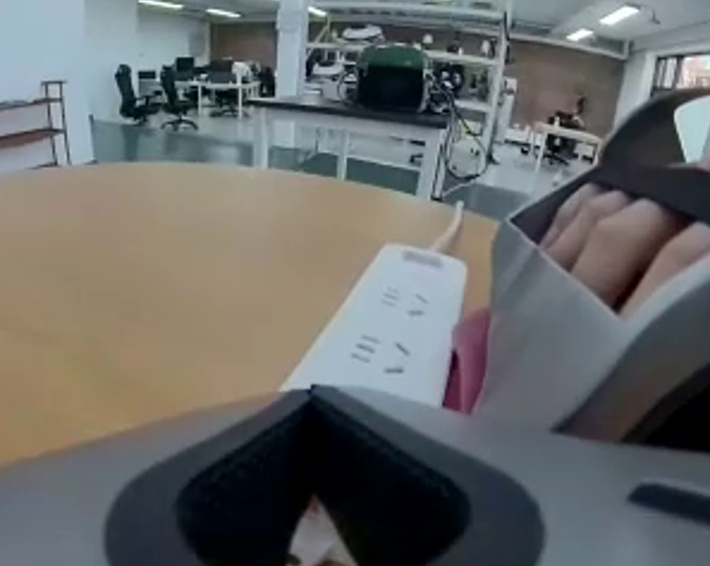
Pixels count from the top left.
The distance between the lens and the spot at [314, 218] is 13 inches.
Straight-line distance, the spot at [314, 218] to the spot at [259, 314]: 6 inches.
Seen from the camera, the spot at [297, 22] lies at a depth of 125 inches.
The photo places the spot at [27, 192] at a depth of 12 inches.
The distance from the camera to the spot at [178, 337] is 7 inches.
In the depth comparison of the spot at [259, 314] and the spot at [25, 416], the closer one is the spot at [25, 416].
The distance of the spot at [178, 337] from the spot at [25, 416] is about 3 inches.
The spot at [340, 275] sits 10 inches from the camera.
